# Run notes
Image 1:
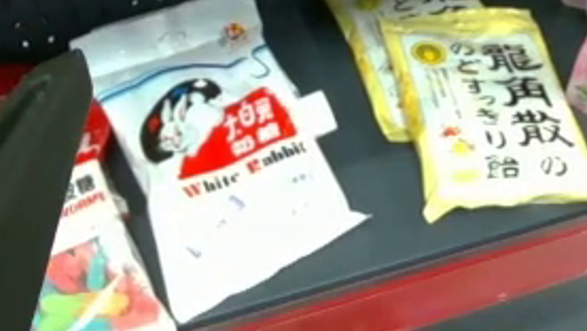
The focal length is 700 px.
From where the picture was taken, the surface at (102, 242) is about 43.7 centimetres away.
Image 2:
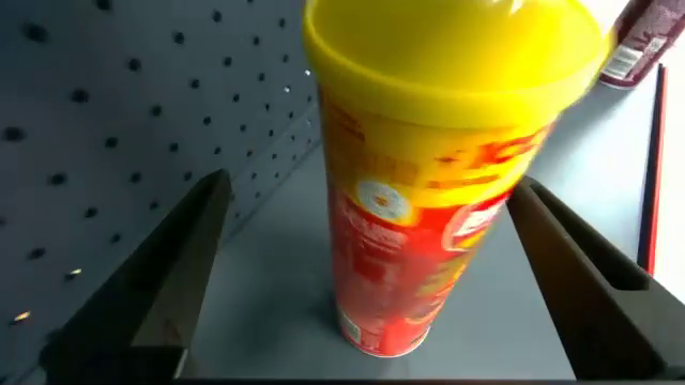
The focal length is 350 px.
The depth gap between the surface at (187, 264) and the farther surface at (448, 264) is 3.2 centimetres.
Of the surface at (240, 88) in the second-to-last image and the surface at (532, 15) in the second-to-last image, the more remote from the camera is the surface at (532, 15) in the second-to-last image.
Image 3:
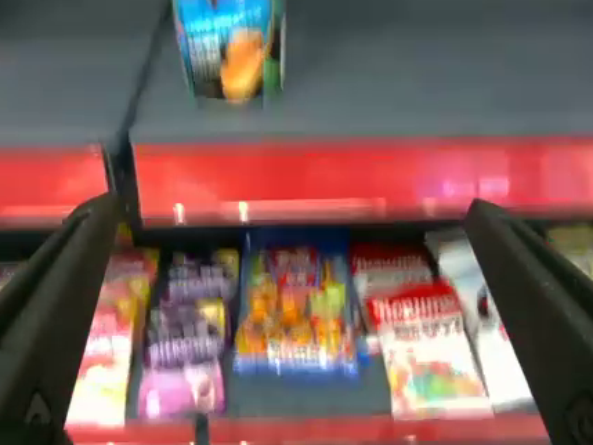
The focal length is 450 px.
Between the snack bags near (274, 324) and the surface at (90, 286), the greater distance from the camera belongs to the snack bags near (274, 324).
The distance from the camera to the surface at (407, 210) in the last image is 27.1 centimetres.
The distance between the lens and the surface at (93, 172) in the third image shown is 24.9 centimetres.
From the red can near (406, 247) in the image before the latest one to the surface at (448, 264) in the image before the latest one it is 2.3 centimetres.
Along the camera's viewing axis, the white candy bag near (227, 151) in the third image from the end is 46.6 centimetres out.
